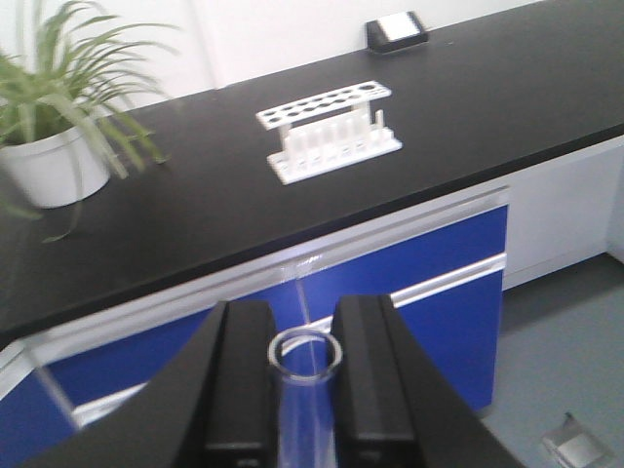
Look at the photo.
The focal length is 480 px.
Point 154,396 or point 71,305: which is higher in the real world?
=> point 154,396
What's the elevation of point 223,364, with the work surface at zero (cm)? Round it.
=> 32 cm
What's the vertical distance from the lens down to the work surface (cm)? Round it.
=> 40 cm
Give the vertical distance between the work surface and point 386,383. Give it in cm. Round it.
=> 32 cm
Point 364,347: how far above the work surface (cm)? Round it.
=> 32 cm
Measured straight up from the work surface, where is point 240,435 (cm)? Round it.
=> 33 cm
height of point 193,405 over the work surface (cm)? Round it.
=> 33 cm
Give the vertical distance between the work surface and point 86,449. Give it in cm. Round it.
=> 34 cm
